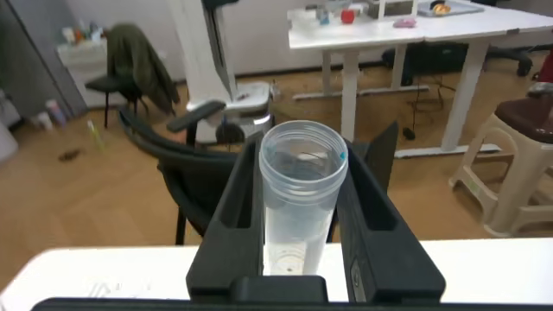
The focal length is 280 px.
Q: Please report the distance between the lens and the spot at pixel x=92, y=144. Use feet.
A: 7.2 feet from the camera.
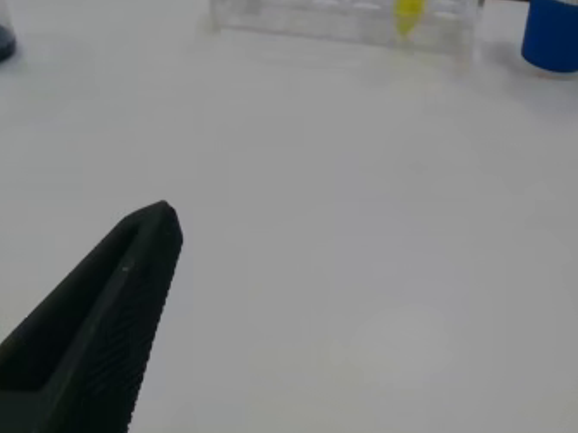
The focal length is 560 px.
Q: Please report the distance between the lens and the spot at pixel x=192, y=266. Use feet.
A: 1.0 feet from the camera.
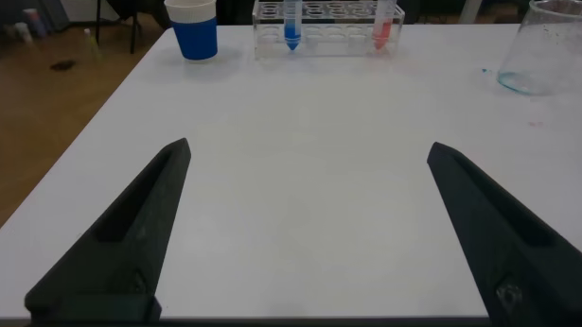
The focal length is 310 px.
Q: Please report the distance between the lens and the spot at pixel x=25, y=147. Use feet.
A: 4.7 feet from the camera.
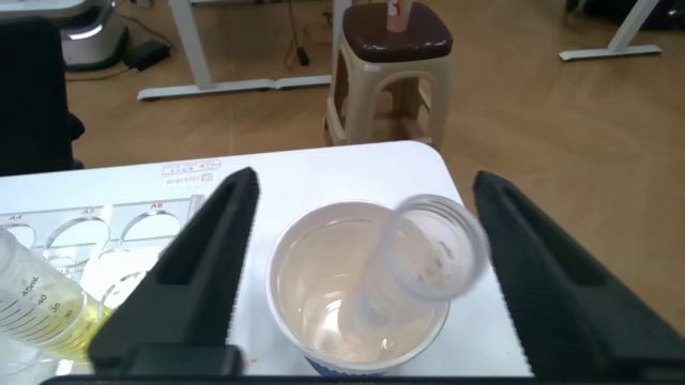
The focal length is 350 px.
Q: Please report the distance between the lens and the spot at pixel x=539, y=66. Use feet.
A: 5.7 feet from the camera.
